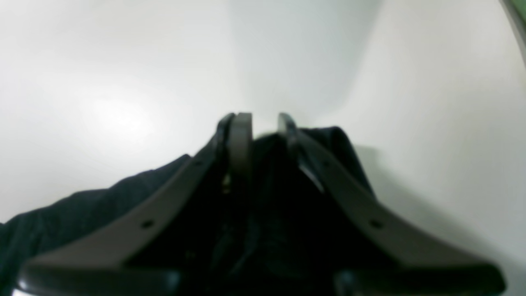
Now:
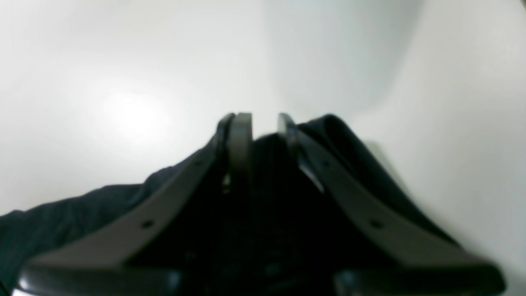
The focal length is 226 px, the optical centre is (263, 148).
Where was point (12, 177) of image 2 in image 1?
out of view
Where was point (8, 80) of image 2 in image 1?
out of view
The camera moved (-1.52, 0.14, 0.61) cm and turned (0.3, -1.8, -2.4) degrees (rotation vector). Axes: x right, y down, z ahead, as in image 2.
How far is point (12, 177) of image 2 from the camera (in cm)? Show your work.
Same point in image 1: out of view, so can't triangulate
Depth by eye ≈ 20.5 cm
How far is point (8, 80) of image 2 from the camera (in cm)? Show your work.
Same point in image 1: out of view, so can't triangulate
Depth by eye ≈ 21.3 cm
